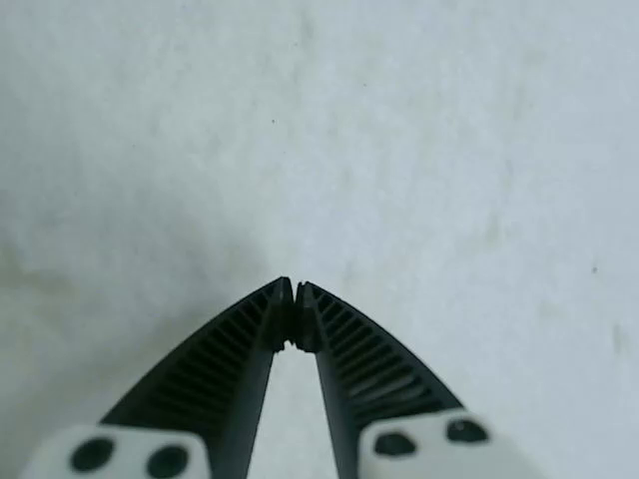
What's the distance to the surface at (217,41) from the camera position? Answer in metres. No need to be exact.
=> around 0.15 metres
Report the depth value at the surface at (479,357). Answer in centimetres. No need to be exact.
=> around 20 centimetres
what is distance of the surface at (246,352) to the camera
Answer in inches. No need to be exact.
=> around 4 inches
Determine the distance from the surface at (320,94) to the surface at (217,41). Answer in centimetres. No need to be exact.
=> around 4 centimetres
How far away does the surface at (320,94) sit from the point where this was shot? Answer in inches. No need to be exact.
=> around 7 inches
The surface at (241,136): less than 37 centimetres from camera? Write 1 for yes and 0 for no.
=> 1
